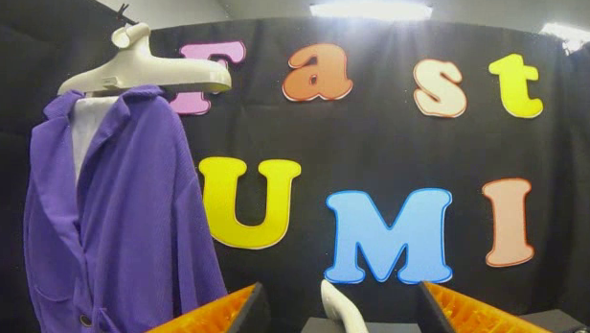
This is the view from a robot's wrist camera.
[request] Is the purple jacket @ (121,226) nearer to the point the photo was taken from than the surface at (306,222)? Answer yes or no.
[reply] Yes.
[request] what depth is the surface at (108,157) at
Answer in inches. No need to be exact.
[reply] 14 inches.
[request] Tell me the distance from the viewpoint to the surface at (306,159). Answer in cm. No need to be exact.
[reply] 89 centimetres.
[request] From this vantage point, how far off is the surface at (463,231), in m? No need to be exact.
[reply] 0.73 metres.
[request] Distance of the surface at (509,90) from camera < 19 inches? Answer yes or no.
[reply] No.
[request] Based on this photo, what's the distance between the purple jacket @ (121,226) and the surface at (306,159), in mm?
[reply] 613 millimetres.
